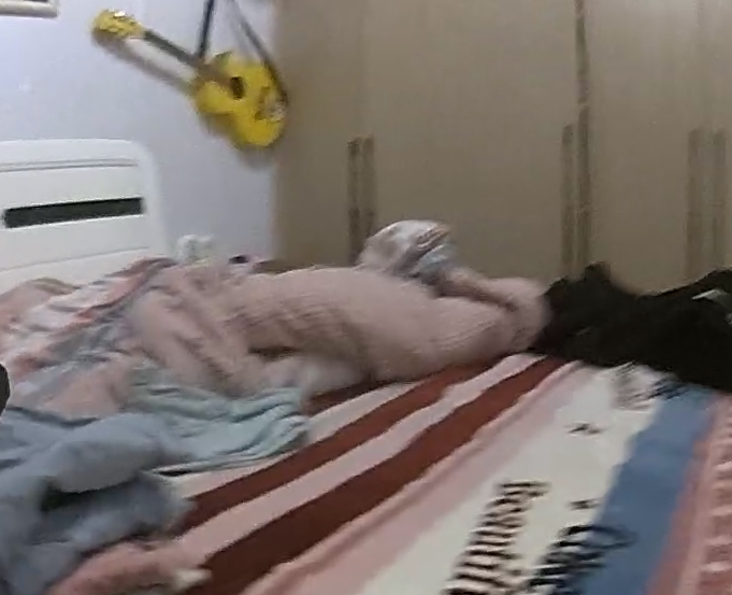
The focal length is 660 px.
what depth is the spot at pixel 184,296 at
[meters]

1.05 m

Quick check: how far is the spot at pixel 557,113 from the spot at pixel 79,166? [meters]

1.55 m

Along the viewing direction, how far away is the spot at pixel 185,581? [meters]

0.49 m

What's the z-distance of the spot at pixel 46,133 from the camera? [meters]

1.85 m

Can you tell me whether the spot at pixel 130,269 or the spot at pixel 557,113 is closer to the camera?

The spot at pixel 130,269

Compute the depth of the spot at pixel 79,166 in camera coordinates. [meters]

1.84 m

